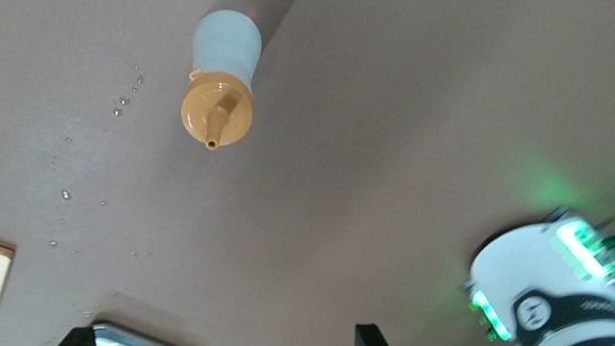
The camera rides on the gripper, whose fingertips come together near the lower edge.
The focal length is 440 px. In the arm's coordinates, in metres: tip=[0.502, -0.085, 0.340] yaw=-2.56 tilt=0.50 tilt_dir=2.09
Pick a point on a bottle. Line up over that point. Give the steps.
Bottle: pixel (222, 68)
Going straight down, the gripper lands at: (245, 104)
Gap right in the picture ~ -0.018 m
Gap up in the picture ~ 0.017 m
Picture right, in the arm's axes = (cos(yaw), sin(yaw)) = (cos(-2.56), sin(-2.56)) = (-0.836, -0.549)
Picture up, in the arm's axes = (-sin(yaw), cos(yaw)) = (0.549, -0.836)
Move = gap right * picture right + gap up * picture up = -0.018 * (-0.836, -0.549) + 0.017 * (0.549, -0.836) = (0.024, -0.004) m
Target = tip + move = (0.502, -0.085) + (0.024, -0.004) = (0.526, -0.089) m
Length of the move = sqrt(0.024**2 + (-0.004)**2) = 0.024 m
Lined up before moving (within 0.02 m)? 0.024 >= 0.02, so no
